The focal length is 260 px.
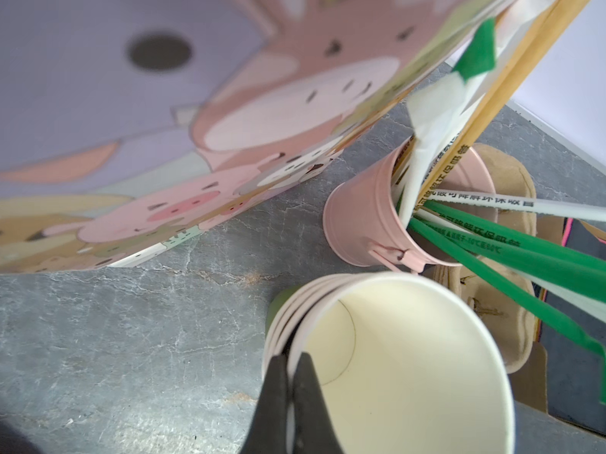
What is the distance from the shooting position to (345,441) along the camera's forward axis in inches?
4.50

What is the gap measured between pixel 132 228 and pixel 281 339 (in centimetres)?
6.6

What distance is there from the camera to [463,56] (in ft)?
0.259

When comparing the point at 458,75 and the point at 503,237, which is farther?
the point at 503,237

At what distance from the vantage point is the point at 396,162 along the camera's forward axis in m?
0.186

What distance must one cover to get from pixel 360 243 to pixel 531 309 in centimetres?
11.3

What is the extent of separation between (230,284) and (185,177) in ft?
0.639

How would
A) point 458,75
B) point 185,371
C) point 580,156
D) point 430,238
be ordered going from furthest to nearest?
point 580,156, point 185,371, point 430,238, point 458,75

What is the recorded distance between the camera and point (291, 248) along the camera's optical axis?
0.269 m

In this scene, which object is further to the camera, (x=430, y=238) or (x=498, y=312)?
(x=498, y=312)

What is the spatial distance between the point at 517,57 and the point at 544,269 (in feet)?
0.300

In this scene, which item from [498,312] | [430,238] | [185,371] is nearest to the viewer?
[430,238]

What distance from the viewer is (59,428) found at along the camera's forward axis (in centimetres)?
18.7

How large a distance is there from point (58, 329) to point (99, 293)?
0.123ft

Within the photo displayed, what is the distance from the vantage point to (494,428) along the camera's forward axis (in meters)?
0.100

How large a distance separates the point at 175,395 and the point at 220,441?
0.055 metres

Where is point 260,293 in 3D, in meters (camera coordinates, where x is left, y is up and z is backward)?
(0.043, -0.062, -0.253)

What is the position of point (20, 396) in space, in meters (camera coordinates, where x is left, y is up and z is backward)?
(0.216, -0.121, -0.181)

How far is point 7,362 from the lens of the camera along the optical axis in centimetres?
18.1

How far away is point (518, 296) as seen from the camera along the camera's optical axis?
15.3 cm

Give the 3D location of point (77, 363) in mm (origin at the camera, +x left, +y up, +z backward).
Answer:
(184, -104, -196)

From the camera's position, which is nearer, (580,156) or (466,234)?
(466,234)

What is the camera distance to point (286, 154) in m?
0.091
